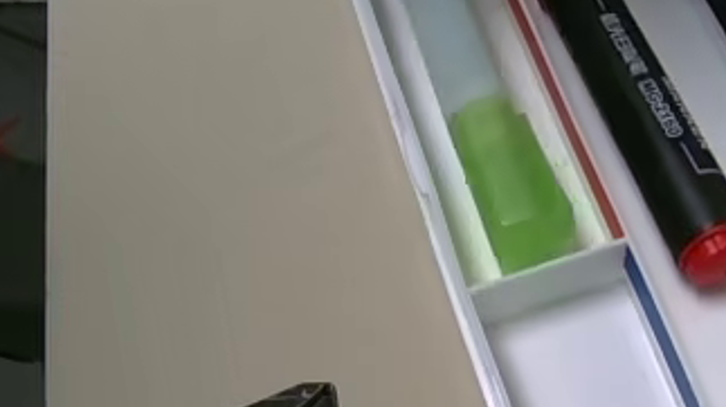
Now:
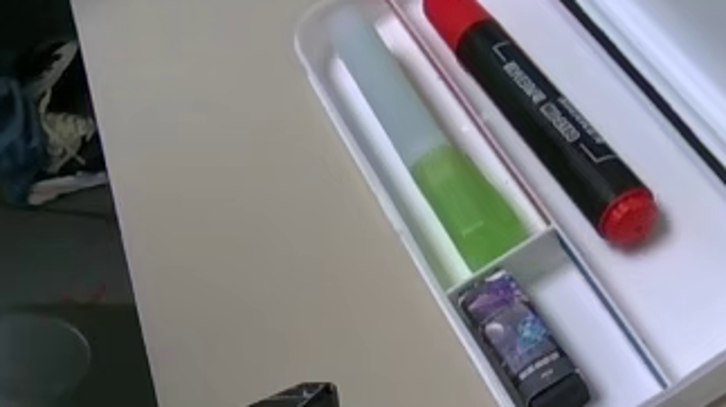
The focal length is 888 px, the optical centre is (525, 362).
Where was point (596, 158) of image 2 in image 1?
[698, 168]
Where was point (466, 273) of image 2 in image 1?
[495, 273]
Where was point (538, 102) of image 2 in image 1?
[636, 74]
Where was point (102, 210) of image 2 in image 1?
[33, 35]
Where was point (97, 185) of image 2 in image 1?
[36, 3]
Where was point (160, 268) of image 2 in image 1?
[90, 147]
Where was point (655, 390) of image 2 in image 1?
out of view
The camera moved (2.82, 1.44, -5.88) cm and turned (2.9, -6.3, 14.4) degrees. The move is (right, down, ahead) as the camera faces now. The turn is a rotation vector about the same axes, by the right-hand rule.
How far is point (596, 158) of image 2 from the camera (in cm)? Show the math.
In image 1: (698, 168)
Lens distortion: small
With the camera's turn undone = (698, 168) rotated by (-2.9, 6.3, -14.4) degrees = (749, 160)
Shift in x = 749 - 596 = 153 px
Pixels from centre = 749 - 525 = 224 px
Depth = (focal length * move right - pixels from centre * move ahead) / shift = (888 * 2.82 - 224 * (-5.88)) / 153 = (2504.16 - (-1317.12)) / 153 = 3821.28 / 153 = 25.0 cm
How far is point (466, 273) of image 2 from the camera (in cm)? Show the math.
In image 1: (495, 273)
Lens distortion: small
With the camera's turn undone = (495, 273) rotated by (-2.9, 6.3, -14.4) degrees = (576, 316)
Shift in x = 576 - 466 = 110 px
Pixels from centre = 576 - 525 = 51 px
Depth = (focal length * move right - pixels from centre * move ahead) / shift = (888 * 2.82 - 51 * (-5.88)) / 110 = (2504.16 - (-299.88)) / 110 = 2804.04 / 110 = 25.5 cm
